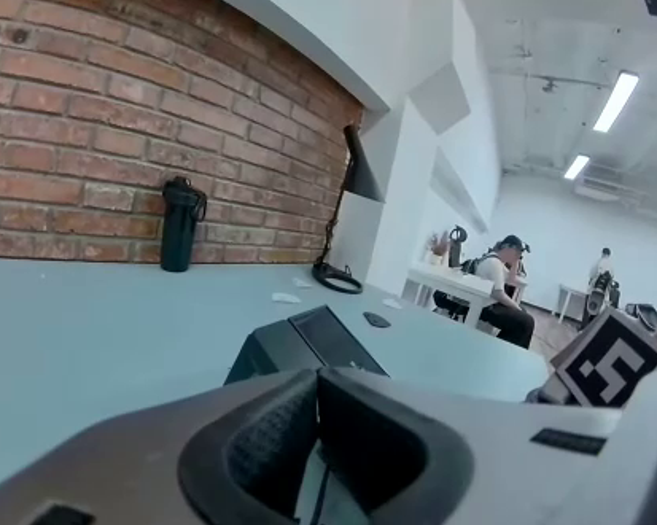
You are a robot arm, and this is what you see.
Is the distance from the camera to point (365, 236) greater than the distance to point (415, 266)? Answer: no
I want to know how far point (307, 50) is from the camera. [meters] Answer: 0.538
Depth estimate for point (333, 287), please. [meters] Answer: 0.687
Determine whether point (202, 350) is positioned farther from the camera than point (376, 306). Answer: no
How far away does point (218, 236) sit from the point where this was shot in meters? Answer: 0.619
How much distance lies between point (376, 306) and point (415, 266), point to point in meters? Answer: 1.062
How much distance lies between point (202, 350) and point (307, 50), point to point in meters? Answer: 0.774
